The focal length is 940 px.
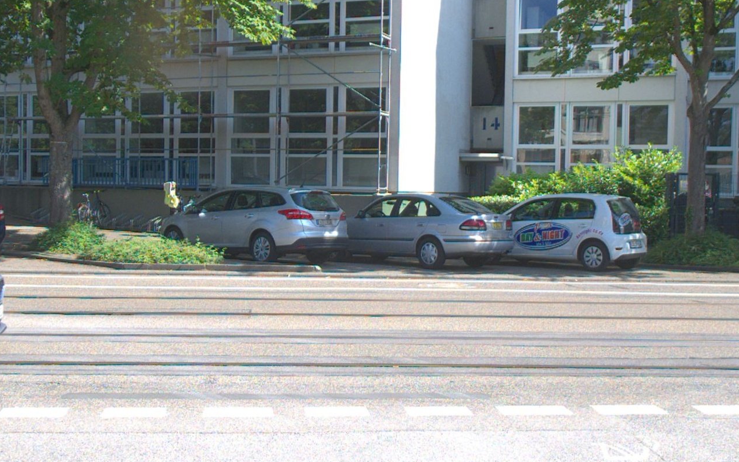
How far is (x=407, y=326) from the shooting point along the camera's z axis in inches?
405

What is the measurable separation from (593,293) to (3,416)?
9.76m

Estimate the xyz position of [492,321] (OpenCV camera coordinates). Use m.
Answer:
(1.42, 0.99, 10.87)

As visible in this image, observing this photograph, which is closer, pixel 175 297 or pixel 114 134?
pixel 175 297

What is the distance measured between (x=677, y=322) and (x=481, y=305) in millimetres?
2401

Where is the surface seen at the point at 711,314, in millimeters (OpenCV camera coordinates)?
(4268, 996, 11927)

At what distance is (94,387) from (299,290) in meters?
6.78

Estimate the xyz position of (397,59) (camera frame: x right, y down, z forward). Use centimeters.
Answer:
(78, -456, 2621)

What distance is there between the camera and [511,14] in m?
32.1

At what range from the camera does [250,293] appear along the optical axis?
13267 millimetres

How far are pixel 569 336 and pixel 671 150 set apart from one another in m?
22.2

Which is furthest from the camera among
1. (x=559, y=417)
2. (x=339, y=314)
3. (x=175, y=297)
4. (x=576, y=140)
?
(x=576, y=140)

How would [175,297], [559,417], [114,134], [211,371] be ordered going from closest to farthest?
1. [559,417]
2. [211,371]
3. [175,297]
4. [114,134]

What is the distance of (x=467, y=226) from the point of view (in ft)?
58.5

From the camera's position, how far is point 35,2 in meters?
17.9

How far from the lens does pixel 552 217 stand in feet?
62.7

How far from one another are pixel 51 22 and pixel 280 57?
9.01m

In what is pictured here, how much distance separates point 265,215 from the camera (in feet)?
59.0

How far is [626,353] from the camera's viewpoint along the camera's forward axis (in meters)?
9.03

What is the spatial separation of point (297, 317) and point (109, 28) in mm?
10289

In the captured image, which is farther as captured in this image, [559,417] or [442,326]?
[442,326]

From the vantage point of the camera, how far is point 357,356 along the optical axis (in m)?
8.46

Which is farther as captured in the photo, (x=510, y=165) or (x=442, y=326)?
(x=510, y=165)
